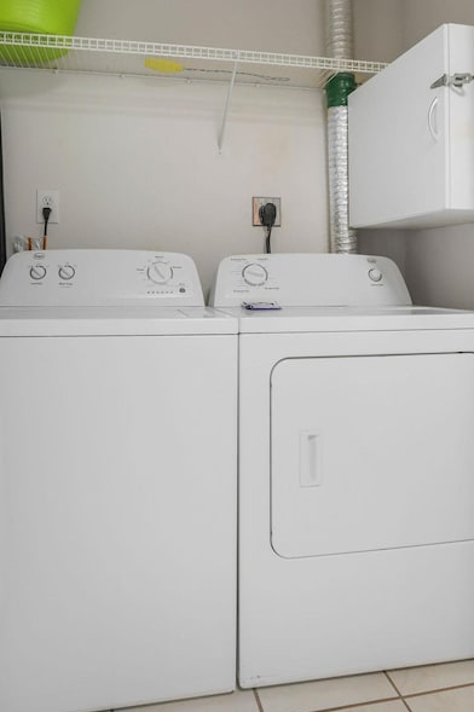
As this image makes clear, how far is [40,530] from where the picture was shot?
1.32 meters

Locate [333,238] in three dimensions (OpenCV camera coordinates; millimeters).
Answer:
(366, -450, 2167)

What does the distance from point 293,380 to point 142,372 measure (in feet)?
1.17

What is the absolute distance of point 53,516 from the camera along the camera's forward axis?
4.33 ft

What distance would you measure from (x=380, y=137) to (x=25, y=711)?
1.81 m

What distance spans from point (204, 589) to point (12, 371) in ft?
2.16

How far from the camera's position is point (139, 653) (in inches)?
55.5

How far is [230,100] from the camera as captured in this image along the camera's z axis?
6.68ft

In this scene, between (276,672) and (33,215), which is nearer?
(276,672)

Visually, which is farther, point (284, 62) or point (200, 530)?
point (284, 62)

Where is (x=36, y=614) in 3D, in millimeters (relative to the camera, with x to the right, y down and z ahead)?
(-433, 549, 1346)

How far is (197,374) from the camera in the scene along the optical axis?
1.34 meters

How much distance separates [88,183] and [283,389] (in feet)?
3.80

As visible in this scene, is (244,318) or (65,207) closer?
(244,318)

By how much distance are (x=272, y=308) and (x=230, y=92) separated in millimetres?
828

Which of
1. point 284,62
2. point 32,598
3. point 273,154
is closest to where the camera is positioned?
point 32,598

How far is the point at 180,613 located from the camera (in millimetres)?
1412

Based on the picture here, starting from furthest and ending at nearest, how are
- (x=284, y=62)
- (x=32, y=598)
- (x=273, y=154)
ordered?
(x=273, y=154) > (x=284, y=62) > (x=32, y=598)

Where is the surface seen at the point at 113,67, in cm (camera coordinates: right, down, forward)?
(-44, -103, 193)

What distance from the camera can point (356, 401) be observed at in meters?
1.44

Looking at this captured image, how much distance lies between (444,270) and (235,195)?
0.81 metres

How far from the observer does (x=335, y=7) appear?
6.65 feet

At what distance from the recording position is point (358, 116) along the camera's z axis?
6.51 ft
